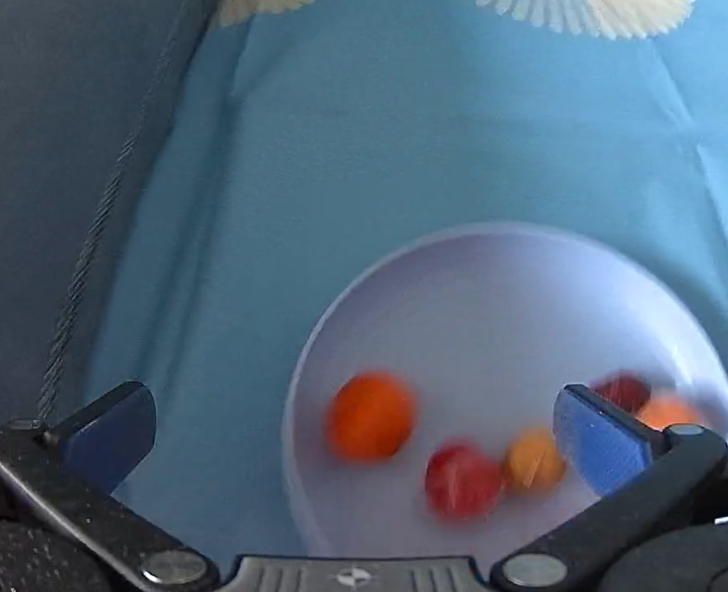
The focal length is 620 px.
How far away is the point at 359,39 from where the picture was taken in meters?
0.39

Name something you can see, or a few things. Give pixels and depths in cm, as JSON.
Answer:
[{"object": "patterned cloth", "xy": [542, 86], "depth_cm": 37.3}, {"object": "orange mandarin", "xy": [371, 418], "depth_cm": 23.4}, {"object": "pale lilac plate", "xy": [509, 284], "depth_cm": 28.2}, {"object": "small yellow-orange fruit", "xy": [534, 459], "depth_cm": 23.0}]

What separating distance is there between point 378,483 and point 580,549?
0.573 ft

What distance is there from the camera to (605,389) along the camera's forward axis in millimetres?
252

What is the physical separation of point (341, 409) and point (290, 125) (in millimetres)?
179

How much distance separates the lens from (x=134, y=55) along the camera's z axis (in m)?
0.30

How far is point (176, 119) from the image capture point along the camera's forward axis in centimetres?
35.3

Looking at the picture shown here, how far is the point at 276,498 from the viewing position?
0.759 ft

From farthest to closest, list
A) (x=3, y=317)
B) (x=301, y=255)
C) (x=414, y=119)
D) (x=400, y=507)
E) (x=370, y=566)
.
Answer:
(x=414, y=119) → (x=301, y=255) → (x=400, y=507) → (x=3, y=317) → (x=370, y=566)

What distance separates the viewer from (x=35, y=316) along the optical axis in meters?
0.21

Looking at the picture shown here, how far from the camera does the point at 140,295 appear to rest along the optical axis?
28.1 cm

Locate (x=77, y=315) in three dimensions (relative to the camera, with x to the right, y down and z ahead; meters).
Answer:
(-0.124, 0.010, 0.246)

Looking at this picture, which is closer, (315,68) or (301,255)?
(301,255)

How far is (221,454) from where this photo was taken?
0.782 feet

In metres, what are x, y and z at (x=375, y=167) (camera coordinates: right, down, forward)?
(0.007, -0.070, 0.329)

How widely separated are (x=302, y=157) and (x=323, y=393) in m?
0.14

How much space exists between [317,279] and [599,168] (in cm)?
18.2

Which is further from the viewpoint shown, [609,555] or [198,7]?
[198,7]
